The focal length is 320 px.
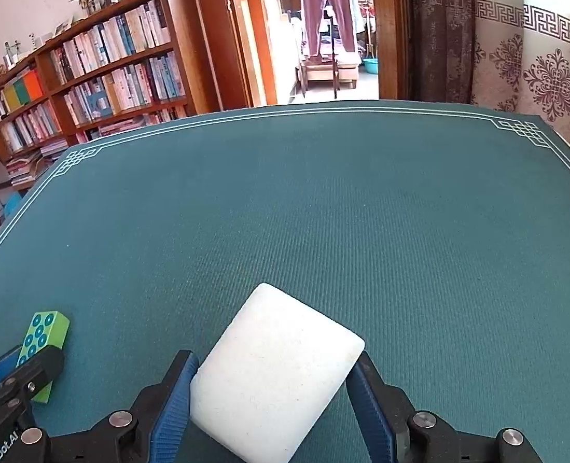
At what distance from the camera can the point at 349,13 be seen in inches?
80.87

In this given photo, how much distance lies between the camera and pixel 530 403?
110mm

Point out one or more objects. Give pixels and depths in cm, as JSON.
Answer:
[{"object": "white block", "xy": [277, 378], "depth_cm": 9.4}]

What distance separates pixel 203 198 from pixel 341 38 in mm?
2577

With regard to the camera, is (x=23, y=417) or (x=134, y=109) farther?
(x=134, y=109)

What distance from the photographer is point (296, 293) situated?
184 millimetres

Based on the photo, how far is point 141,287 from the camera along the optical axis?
203mm

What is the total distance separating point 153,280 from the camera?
8.15 inches

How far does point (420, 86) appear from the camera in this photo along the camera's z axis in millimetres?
803

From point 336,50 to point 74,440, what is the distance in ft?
10.389

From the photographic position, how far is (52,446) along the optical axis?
52 millimetres

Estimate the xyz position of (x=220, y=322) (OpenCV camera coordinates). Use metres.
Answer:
(-0.037, 0.052, 0.175)

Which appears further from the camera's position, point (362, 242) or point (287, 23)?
point (287, 23)

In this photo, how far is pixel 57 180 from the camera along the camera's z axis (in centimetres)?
37.8

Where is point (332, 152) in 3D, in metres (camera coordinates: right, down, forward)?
(0.046, -0.077, 0.298)

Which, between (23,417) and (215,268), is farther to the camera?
(215,268)

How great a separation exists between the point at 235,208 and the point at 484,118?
1.125ft

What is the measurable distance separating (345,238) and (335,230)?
11 millimetres
